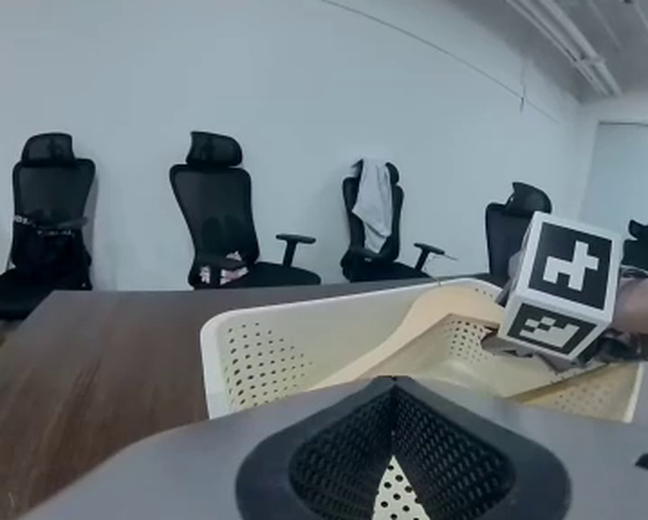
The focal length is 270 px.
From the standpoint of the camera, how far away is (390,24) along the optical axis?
148.5cm

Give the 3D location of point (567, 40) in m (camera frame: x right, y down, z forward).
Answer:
(2.064, -2.009, 1.385)

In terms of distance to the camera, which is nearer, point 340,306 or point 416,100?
point 340,306

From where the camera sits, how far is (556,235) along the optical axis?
0.14 meters

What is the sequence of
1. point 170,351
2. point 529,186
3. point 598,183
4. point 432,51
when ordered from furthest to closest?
point 598,183, point 432,51, point 529,186, point 170,351

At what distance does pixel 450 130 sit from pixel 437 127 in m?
0.13

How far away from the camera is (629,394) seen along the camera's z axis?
0.14m

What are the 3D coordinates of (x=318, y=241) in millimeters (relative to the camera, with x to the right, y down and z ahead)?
(-39, -127, 1866)

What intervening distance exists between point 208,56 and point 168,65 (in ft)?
0.75

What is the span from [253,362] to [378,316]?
13.9 cm

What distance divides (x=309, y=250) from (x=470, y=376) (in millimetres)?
1572

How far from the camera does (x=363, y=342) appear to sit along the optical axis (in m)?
0.30

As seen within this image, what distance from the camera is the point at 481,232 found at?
2.23m

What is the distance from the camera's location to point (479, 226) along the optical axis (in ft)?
7.24

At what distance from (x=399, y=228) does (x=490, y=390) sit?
1684mm

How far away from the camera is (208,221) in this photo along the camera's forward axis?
1.39 m

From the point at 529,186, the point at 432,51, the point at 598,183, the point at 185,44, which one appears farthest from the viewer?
the point at 598,183

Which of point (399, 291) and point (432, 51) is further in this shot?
point (432, 51)

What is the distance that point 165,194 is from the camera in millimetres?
1540

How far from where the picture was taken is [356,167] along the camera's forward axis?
5.536 feet

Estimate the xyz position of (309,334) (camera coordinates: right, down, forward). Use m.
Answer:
(-0.015, 0.073, 0.268)

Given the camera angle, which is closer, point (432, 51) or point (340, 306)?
point (340, 306)

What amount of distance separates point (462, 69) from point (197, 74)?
1.93 metres
